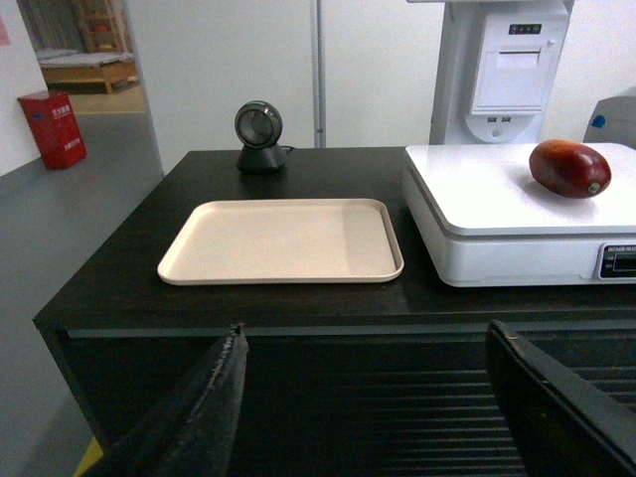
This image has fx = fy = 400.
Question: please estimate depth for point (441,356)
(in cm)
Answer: Seen from the camera, point (441,356) lies at a depth of 44.4cm.

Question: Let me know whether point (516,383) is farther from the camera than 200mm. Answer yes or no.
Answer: no

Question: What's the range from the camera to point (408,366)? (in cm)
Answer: The estimated depth of point (408,366) from the camera is 45.0cm.

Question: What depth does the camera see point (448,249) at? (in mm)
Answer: The estimated depth of point (448,249) from the camera is 421mm.

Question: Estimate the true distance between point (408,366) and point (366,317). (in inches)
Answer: The 3D distance between point (408,366) and point (366,317) comes to 3.3in.

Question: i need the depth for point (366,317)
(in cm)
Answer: The range from the camera to point (366,317) is 42.3cm.

